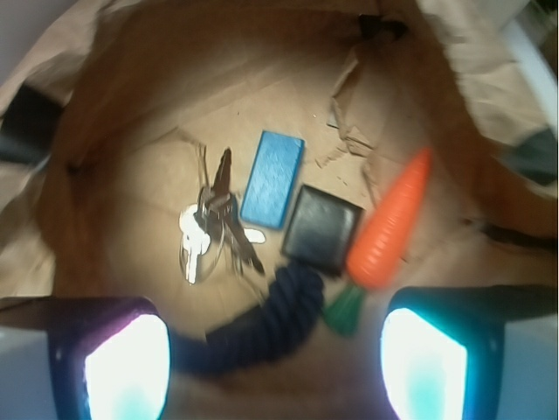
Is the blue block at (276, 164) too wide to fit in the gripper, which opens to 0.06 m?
no
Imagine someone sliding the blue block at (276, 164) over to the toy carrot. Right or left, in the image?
right
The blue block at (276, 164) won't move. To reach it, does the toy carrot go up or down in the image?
up
